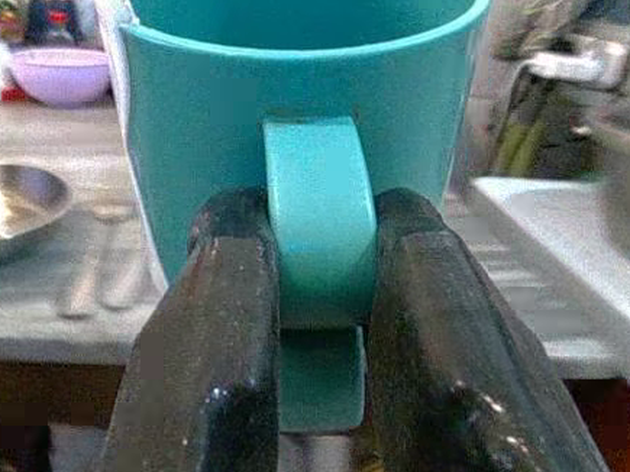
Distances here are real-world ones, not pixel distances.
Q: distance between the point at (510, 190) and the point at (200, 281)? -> Roughly 0.616 metres.
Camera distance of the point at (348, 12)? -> It's 0.150 metres away.
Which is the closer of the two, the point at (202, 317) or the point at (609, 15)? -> The point at (202, 317) is nearer.
